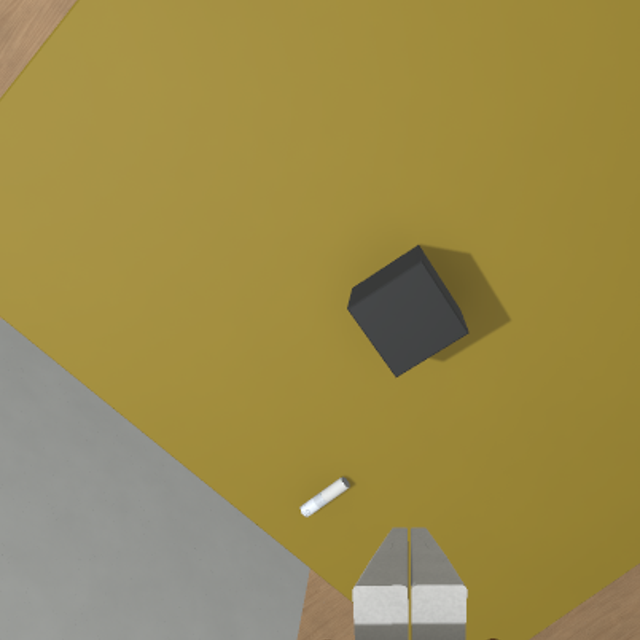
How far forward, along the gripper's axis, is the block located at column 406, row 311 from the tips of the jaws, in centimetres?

Looks like 23.2 centimetres.

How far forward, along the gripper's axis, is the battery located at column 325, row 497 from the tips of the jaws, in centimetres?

Looks like 27.9 centimetres.

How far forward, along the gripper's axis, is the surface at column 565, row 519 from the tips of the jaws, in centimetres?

Looks like 29.4 centimetres.

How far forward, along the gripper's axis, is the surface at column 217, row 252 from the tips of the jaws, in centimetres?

Looks like 28.5 centimetres.

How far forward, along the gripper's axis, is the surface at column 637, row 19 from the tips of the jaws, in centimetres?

Looks like 28.9 centimetres.

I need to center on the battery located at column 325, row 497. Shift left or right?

Left, no doubt.

